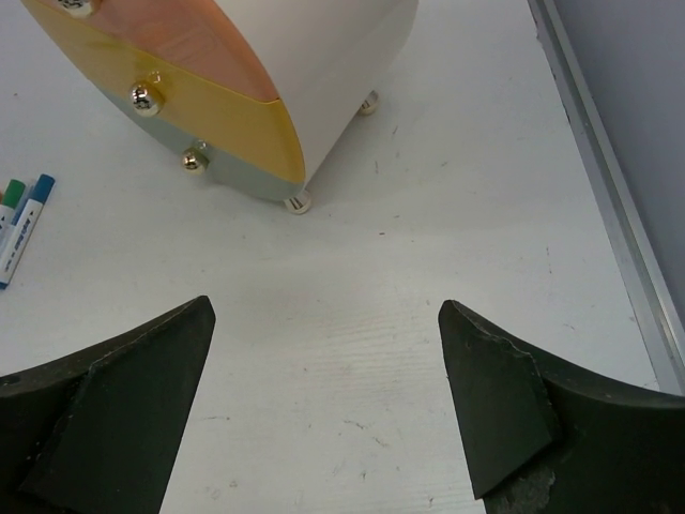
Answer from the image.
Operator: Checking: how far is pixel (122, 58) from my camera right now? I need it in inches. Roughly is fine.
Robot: 10
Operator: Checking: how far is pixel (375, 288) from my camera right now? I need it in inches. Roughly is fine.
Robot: 14
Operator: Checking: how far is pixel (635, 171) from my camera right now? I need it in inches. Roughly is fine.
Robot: 15
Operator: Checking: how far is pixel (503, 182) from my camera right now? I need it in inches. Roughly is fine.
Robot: 15
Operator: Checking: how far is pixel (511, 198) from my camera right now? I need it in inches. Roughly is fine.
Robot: 15
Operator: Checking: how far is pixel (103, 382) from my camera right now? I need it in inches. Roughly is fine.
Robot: 3
